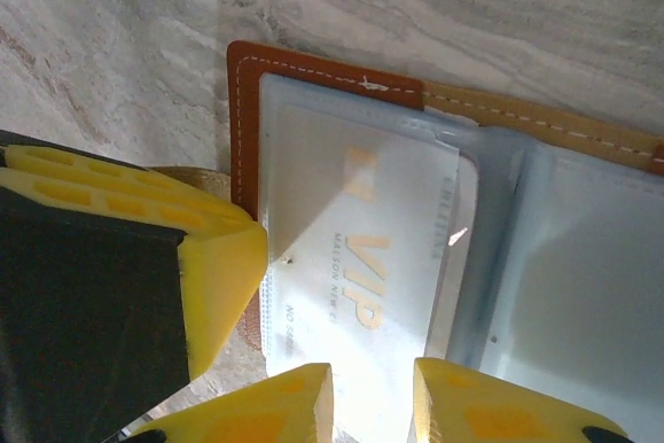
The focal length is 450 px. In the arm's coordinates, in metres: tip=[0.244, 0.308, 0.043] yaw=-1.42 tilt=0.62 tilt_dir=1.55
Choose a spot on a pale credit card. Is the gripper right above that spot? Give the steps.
Pale credit card: at (345, 247)
Where the gripper would land: (412, 341)
Offset right in the image ≈ -0.019 m
Offset up in the image ≈ 0.020 m
Image right, in the arm's axes = (cos(yaw), sin(yaw)) = (cos(-1.42), sin(-1.42)) = (0.150, -0.989)
Image up, in the arm's axes = (-sin(yaw), cos(yaw)) = (0.989, 0.150)
Move = offset right × image right + offset up × image up = -0.019 × (0.150, -0.989) + 0.020 × (0.989, 0.150) = (0.017, 0.022) m
New position = tip + move = (0.244, 0.308) + (0.017, 0.022) = (0.261, 0.330) m
Distance to move = √(0.017² + 0.022²) = 0.028 m
Lined up (within 0.02 m)? 0.028 ≥ 0.02, so no
